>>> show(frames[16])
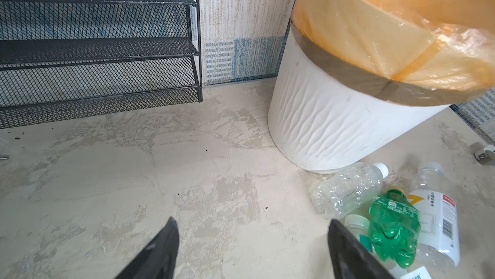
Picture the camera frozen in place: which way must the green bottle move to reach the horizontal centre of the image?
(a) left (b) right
a
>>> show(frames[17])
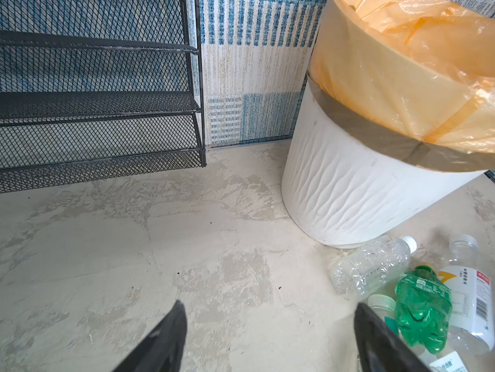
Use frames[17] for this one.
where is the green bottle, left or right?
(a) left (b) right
b
